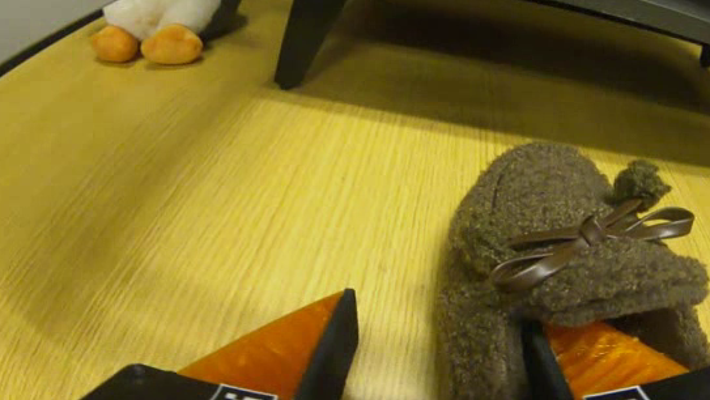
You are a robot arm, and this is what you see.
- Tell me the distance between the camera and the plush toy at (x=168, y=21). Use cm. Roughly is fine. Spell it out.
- Thirty centimetres.
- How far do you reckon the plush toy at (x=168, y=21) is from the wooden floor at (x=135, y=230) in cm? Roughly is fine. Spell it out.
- Twenty-one centimetres.
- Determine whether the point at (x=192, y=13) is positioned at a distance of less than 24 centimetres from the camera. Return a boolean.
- False
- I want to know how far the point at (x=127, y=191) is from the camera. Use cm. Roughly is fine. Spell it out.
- Twenty-three centimetres.
